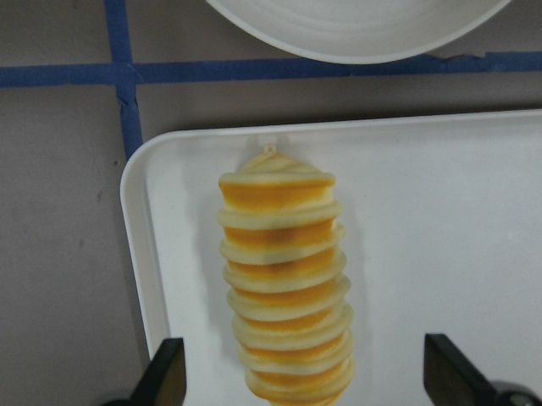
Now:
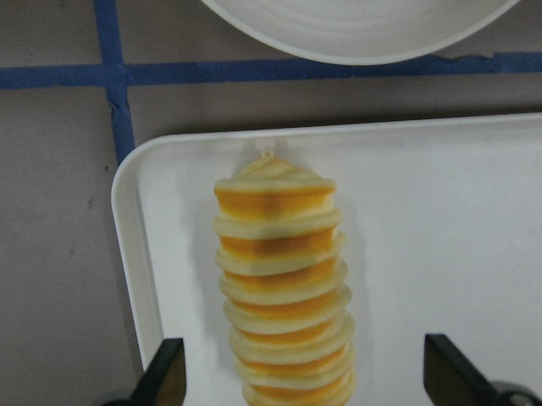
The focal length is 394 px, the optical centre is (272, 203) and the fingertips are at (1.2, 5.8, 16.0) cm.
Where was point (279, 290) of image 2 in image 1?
[281, 279]
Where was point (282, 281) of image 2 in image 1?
[284, 270]
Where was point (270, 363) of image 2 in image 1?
[272, 349]
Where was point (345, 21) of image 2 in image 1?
[344, 22]
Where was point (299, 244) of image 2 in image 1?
[300, 235]
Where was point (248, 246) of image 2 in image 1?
[252, 236]
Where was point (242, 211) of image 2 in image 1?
[246, 204]
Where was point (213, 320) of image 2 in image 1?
[217, 310]
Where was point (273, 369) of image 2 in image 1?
[274, 355]
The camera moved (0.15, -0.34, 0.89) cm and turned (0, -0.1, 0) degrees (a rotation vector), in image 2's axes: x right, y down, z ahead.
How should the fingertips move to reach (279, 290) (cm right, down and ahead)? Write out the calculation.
Match in image 1: (281, 279)
Lens distortion: small
Corrected for the turn = (281, 279) rotated by (0, 0.1, 0) degrees = (282, 279)
Shift in y = 279 - 290 = -11 px
Pixels from centre = 279 - 203 = 76 px
Depth = (focal length * move down - pixels from centre * move ahead) / shift = (394 * (-0.34) - 76 * 0.89) / (-11) = (-133.96 - 67.64) / (-11) = -201.6 / (-11) = 18.3 cm
Right of the camera = (x - centre x) * depth / focal length = (279 - 272) * 18.3 / 394 = 0.3 cm
Down from the camera = (y - centre y) * depth / focal length = (290 - 203) * 18.3 / 394 = 4.0 cm
Offset = (right, down, depth) - fingertips = (0.3, 4.0, 18.3) - (1.2, 5.8, 16.0) = (-0.9, -1.8, 2.3) cm
Between the fingers? no
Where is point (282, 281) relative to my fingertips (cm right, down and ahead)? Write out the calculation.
Match in image 1: (284, 270)
Lens distortion: small
Corrected for the turn = (284, 270) rotated by (0, 0.1, 0) degrees = (285, 270)
Shift in y = 270 - 281 = -11 px
Pixels from centre = 270 - 203 = 67 px
Depth = (focal length * move down - pixels from centre * move ahead) / shift = (394 * (-0.34) - 67 * 0.89) / (-11) = (-133.96 - 59.63) / (-11) = -193.59 / (-11) = 17.6 cm
Right of the camera = (x - centre x) * depth / focal length = (282 - 272) * 17.6 / 394 = 0.4 cm
Down from the camera = (y - centre y) * depth / focal length = (281 - 203) * 17.6 / 394 = 3.5 cm
Offset = (right, down, depth) - fingertips = (0.4, 3.5, 17.6) - (1.2, 5.8, 16.0) = (-0.8, -2.3, 1.6) cm
Between the fingers? no
